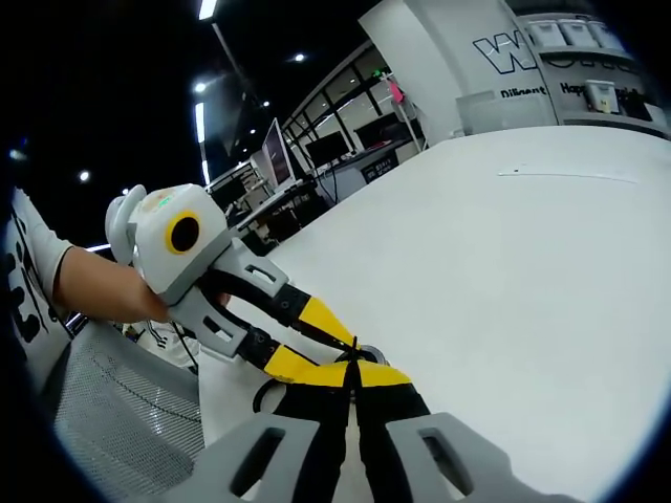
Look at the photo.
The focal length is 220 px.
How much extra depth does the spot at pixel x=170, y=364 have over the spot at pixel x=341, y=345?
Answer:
77 mm
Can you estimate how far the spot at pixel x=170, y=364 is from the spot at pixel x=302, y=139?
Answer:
5013 mm
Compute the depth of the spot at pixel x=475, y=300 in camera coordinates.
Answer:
152 mm
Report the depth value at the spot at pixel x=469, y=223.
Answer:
243 mm
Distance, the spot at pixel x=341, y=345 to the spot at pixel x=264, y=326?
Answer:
168 mm
